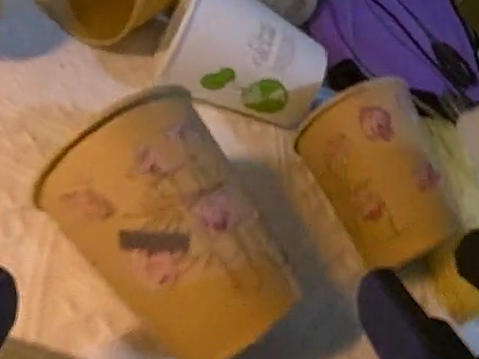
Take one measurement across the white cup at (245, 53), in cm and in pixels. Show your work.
Real size ≈ 5.8 cm
Endpoints: (221, 107), (267, 7)
Size in the image = √((267 - 221)² + (107 - 7)²) = 110 px
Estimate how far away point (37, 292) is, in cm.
15.6
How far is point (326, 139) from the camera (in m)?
0.202
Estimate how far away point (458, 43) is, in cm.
36.5
